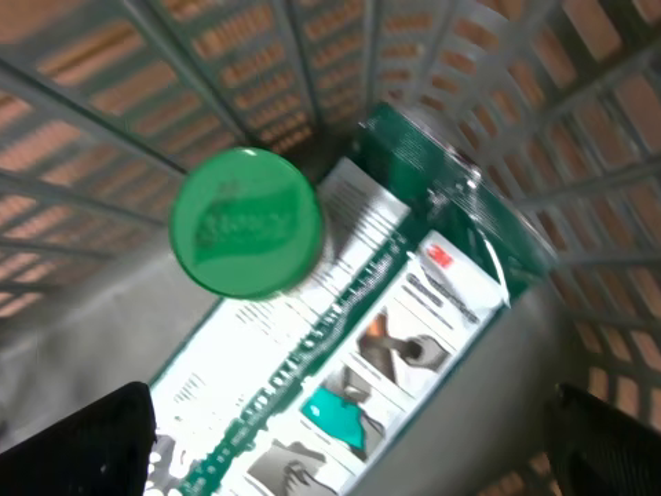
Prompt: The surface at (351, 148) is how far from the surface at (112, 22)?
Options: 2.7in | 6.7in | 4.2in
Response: 6.7in

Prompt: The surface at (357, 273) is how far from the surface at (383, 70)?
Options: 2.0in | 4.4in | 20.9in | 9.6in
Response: 4.4in

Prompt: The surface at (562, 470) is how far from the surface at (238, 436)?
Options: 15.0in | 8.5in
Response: 8.5in

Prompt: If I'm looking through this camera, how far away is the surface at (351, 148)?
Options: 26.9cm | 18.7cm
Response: 26.9cm

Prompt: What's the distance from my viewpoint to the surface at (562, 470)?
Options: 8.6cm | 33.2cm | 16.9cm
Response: 8.6cm

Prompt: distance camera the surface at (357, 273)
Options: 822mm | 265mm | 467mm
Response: 265mm

